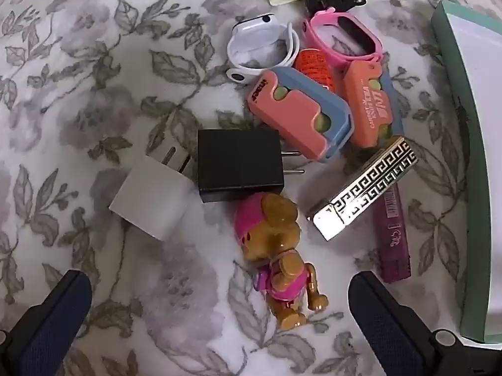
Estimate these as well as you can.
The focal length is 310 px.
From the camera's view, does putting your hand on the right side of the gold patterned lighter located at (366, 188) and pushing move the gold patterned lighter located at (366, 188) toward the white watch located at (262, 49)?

yes

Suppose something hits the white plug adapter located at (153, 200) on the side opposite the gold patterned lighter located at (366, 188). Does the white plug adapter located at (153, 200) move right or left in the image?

right

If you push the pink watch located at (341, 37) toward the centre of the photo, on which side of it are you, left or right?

right

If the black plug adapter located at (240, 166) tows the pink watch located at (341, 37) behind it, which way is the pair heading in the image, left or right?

left

